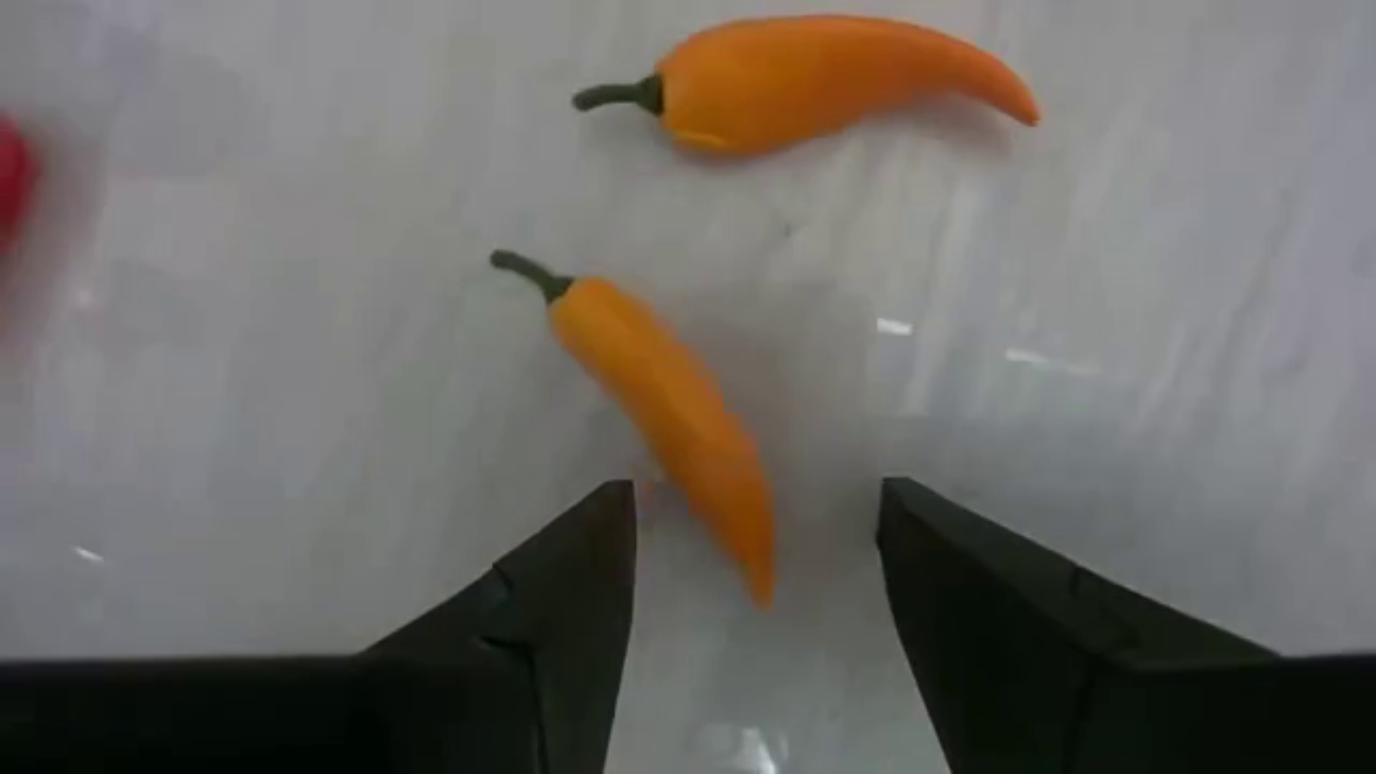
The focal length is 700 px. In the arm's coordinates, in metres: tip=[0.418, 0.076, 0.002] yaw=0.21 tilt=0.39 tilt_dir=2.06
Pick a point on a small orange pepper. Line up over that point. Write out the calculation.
Small orange pepper: pixel (669, 413)
Going straight down, the gripper lands at: (761, 510)
Error right in the picture ~ -0.013 m
Error up in the picture ~ 0.015 m
Picture right, in the arm's axes = (cos(yaw), sin(yaw)) = (cos(0.21), sin(0.21)) = (0.978, 0.208)
Picture up, in the arm's axes = (-sin(yaw), cos(yaw)) = (-0.208, 0.978)
Move = error right * picture right + error up * picture up = -0.013 * (0.978, 0.208) + 0.015 * (-0.208, 0.978) = (-0.016, 0.012) m
New position = tip + move = (0.418, 0.076) + (-0.016, 0.012) = (0.402, 0.088) m
Distance to move = sqrt((-0.016)**2 + 0.012**2) = 0.02000 m
Already lined up (within 0.02 m)? 0.02000 >= 0.02, so no
